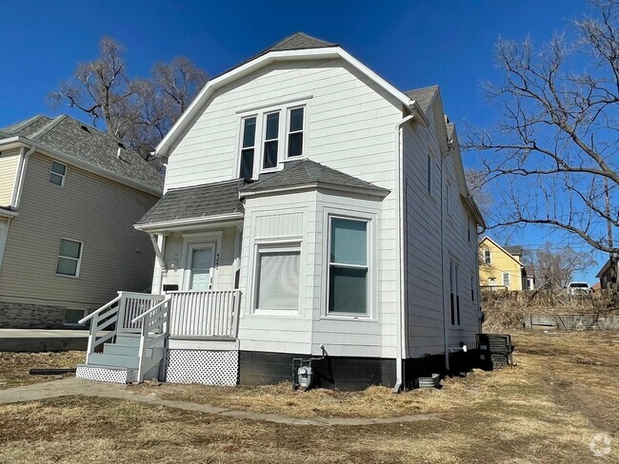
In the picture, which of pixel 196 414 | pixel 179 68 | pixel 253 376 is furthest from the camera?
pixel 179 68

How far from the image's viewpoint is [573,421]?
5.98 meters

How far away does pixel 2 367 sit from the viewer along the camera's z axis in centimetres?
929

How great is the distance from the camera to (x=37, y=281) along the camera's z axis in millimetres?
14578

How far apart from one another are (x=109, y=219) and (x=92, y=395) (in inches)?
468

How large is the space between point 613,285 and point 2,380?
2935 cm

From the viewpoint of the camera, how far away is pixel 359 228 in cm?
830

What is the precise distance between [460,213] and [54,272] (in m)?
14.4

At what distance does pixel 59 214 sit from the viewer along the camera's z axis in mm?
15461

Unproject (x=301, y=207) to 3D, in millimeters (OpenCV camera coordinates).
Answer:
(-152, -455, 8070)

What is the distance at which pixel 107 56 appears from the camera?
30984 mm

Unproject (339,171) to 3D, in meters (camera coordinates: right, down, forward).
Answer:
(0.63, -1.27, 9.07)

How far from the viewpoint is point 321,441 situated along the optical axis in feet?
15.0

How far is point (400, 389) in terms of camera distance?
753cm

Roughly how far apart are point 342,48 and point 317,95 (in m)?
1.12

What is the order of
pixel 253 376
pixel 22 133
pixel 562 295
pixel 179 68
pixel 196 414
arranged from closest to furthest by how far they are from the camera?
pixel 196 414, pixel 253 376, pixel 22 133, pixel 562 295, pixel 179 68

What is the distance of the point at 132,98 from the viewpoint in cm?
3139

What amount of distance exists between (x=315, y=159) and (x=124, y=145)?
46.9 ft

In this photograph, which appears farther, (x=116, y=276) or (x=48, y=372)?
(x=116, y=276)

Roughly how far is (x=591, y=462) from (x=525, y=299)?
2399 centimetres

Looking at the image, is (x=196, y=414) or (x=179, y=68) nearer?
(x=196, y=414)

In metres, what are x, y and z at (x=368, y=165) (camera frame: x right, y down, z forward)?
(1.20, -1.36, 8.83)

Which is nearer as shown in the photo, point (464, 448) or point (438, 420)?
point (464, 448)
